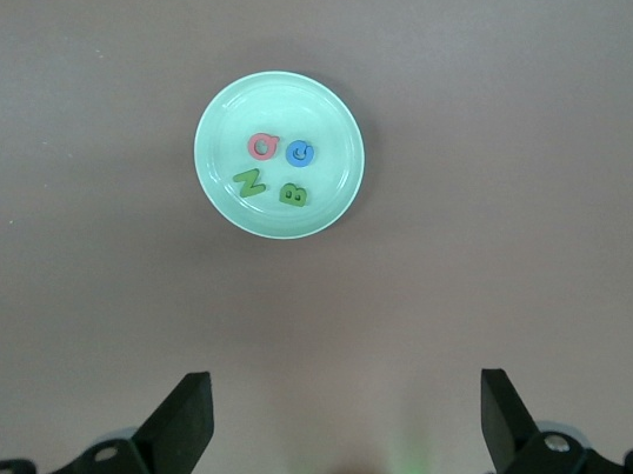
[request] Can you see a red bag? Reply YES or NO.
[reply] NO
